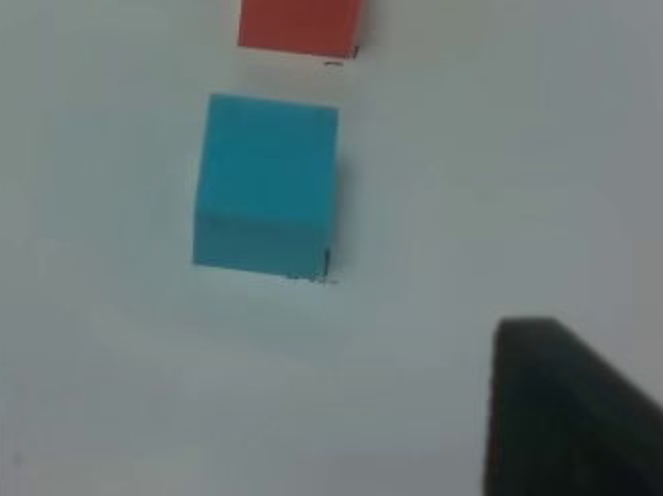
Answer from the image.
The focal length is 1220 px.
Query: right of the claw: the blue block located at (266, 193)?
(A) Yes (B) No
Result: A
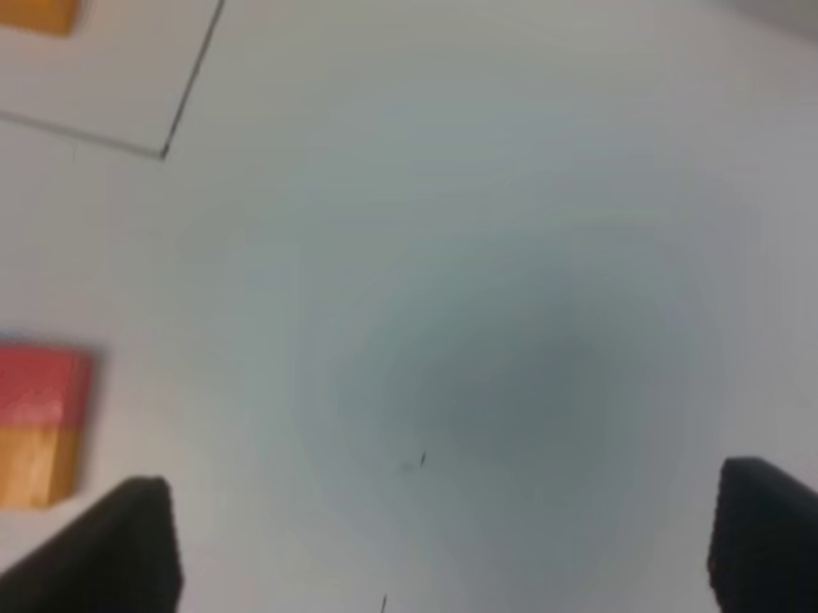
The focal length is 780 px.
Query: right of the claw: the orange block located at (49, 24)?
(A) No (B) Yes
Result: A
